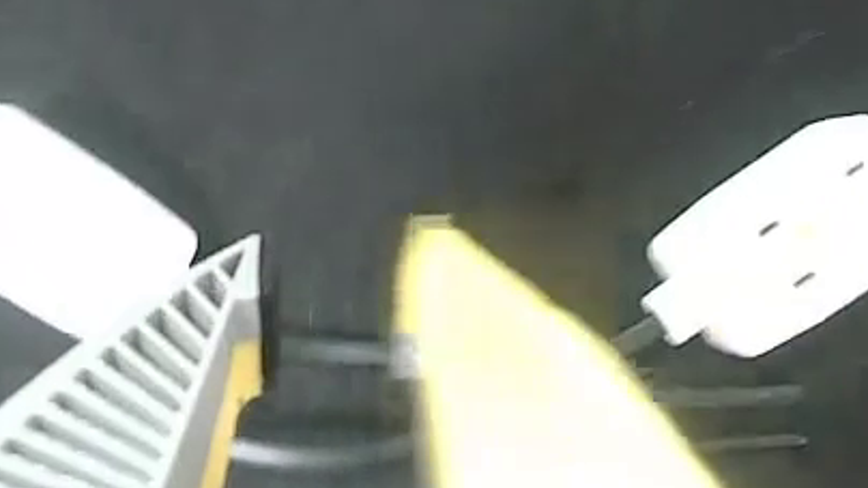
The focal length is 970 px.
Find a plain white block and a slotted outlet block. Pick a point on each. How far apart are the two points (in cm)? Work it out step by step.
Plain white block: at (54, 220), depth ≈ 19.8 cm
Slotted outlet block: at (800, 235), depth ≈ 18.8 cm
Gap in the image plane ≈ 14.5 cm
Depth gap = 19.8 − 18.8 = 1.0 cm
Straight-line distance = √(gap in the image plane² + depth gap²) = √(14.5² + 1.0²) = 14.5 cm
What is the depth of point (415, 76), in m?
0.210
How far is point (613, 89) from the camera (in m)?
0.211
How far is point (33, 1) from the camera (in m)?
0.210
